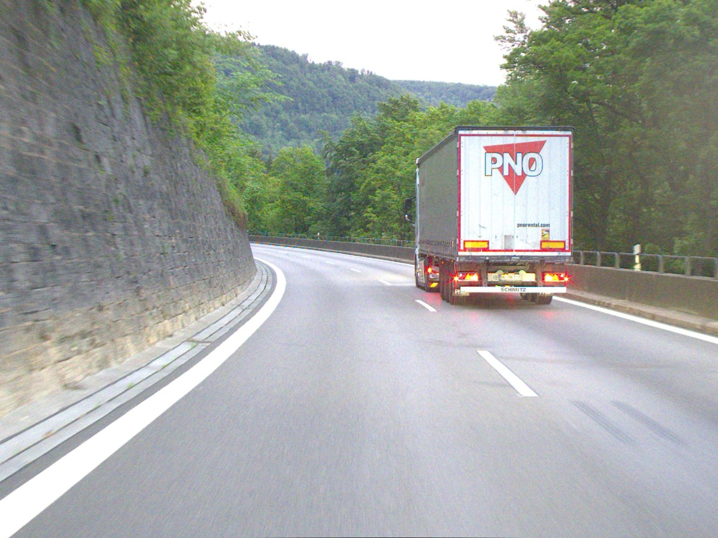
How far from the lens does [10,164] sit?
14.5 meters

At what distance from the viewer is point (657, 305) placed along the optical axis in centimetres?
3350

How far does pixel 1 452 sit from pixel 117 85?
1267cm

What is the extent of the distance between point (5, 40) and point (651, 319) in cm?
1700

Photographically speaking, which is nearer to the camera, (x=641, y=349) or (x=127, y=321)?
(x=127, y=321)

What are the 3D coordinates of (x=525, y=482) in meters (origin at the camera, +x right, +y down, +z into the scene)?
(1.04, 1.32, 9.60)

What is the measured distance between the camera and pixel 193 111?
111 ft

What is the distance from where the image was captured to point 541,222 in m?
32.6

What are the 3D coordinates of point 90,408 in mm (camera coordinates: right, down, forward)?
(-2375, 1228, 13634)

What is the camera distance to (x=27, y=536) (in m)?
7.82

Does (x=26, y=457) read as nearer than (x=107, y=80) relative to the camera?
Yes

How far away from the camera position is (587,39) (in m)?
58.7

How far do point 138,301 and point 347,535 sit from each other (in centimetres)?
1220

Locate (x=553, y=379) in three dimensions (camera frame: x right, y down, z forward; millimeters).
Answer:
(2154, 1216, 16946)

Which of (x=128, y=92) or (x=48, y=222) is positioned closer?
(x=48, y=222)

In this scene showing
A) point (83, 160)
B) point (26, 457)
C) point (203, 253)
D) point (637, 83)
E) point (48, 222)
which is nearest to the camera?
point (26, 457)

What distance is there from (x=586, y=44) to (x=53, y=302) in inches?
1829

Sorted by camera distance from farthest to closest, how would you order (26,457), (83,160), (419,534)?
(83,160) > (26,457) > (419,534)

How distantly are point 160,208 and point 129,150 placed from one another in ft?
7.02

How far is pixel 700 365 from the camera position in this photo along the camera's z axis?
61.5ft

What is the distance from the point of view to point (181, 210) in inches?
1089

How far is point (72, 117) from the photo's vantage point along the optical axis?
18.4m

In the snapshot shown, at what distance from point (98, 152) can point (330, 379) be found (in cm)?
494
